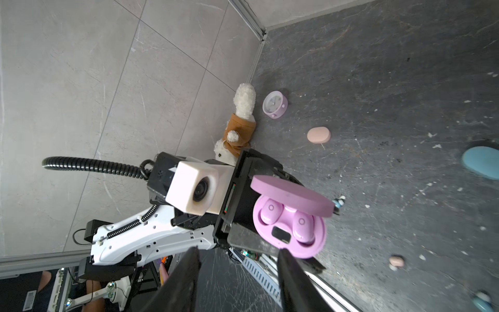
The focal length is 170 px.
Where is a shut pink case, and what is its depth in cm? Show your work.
Position in the image: (318, 134)
Edges: (307, 135), (330, 135)
Size in the image = 330 − 307 = 23 px
Actual size ≈ 6.1 cm
Depth = focal length × actual size / size in the image = 170 × 6.1 / 23 = 45.1 cm
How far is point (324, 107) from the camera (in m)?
0.519
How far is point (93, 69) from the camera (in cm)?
49.5
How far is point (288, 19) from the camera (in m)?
0.703
